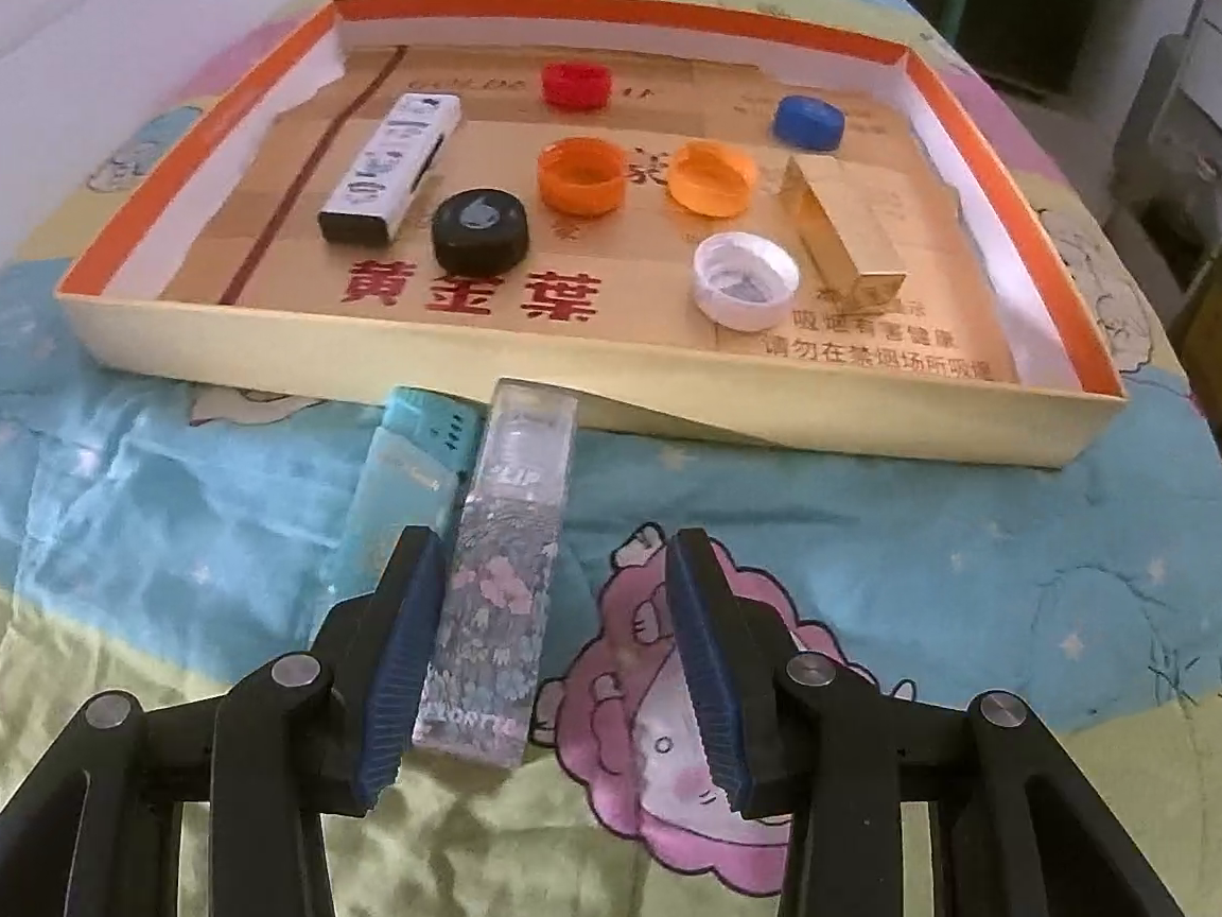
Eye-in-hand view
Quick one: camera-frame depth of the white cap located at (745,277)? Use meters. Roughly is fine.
0.18 meters.
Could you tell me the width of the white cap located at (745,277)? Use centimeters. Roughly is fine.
3 centimeters.
